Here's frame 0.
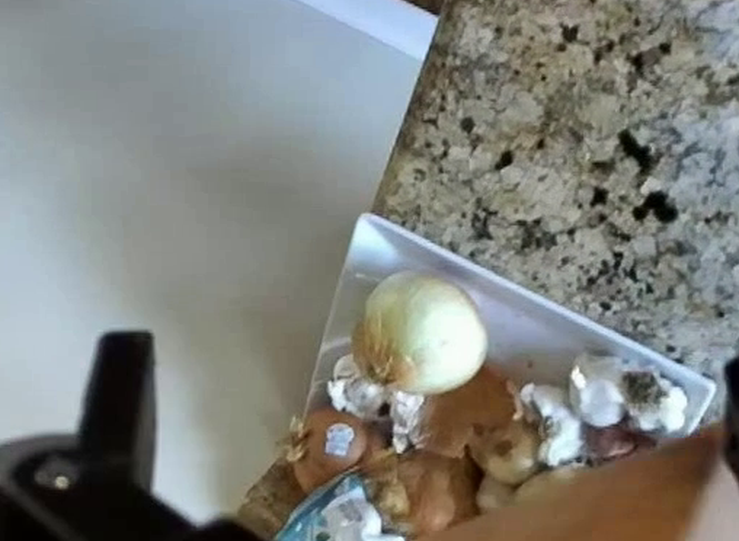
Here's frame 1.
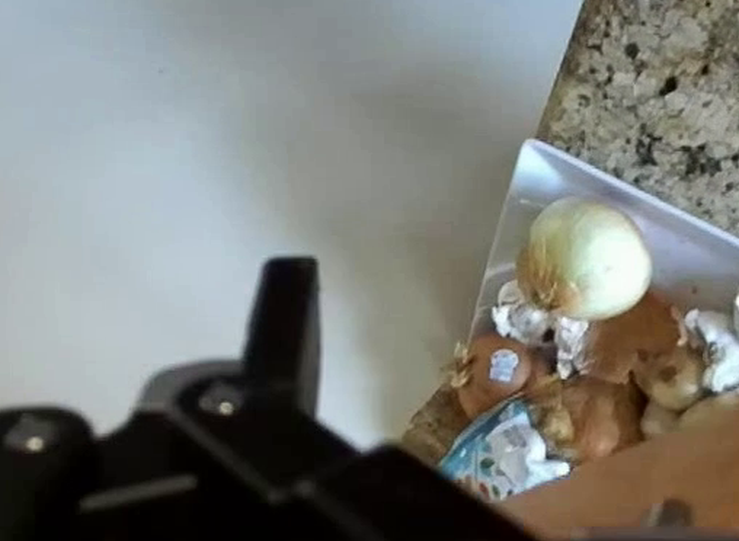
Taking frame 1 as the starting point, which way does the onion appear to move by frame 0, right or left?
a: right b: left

b

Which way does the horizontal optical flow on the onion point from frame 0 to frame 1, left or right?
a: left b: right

b

